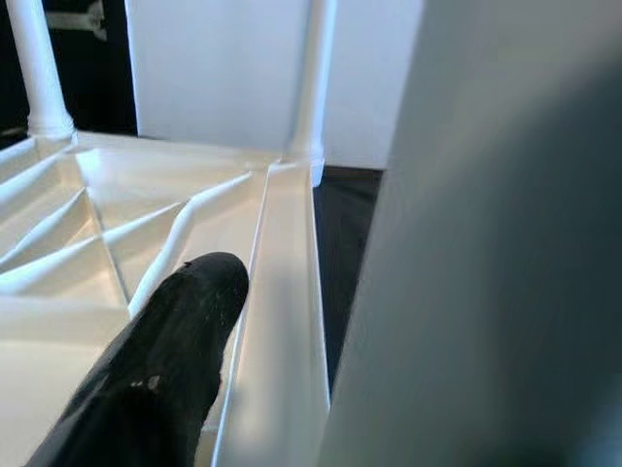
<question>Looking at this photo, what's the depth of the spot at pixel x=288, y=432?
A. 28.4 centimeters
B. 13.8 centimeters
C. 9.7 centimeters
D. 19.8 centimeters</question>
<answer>D. 19.8 centimeters</answer>
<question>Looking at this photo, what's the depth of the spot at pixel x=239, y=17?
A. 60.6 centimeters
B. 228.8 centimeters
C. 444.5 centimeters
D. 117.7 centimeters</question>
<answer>A. 60.6 centimeters</answer>
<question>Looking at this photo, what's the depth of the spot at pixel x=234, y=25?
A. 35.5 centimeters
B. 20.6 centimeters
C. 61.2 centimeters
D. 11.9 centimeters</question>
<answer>C. 61.2 centimeters</answer>
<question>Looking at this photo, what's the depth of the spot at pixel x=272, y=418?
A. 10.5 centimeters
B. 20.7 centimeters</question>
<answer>B. 20.7 centimeters</answer>
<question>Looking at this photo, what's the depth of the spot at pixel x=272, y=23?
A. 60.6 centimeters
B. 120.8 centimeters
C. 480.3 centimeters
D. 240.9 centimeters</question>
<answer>A. 60.6 centimeters</answer>
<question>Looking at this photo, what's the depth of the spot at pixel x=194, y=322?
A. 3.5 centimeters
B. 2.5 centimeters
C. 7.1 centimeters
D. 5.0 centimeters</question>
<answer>C. 7.1 centimeters</answer>
